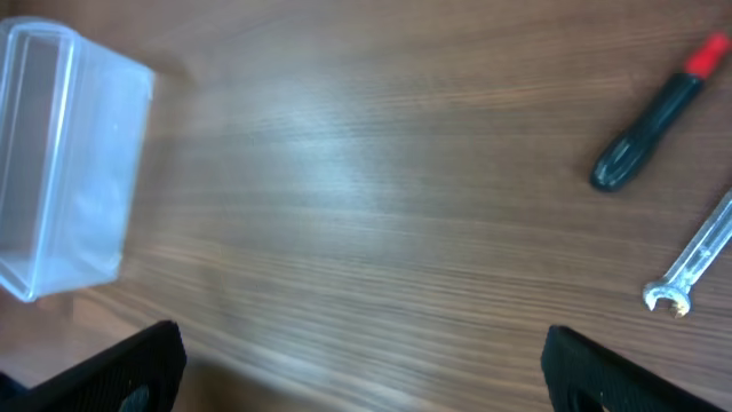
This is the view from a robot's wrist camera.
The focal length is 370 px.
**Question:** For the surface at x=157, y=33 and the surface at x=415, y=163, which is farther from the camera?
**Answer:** surface at x=157, y=33

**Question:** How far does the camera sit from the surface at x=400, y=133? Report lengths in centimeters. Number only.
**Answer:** 30.5

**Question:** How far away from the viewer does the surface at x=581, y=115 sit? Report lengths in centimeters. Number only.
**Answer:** 24.2

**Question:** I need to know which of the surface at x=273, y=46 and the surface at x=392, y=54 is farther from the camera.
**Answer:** surface at x=273, y=46

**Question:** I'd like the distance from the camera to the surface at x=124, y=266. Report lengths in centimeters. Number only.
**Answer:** 49.4

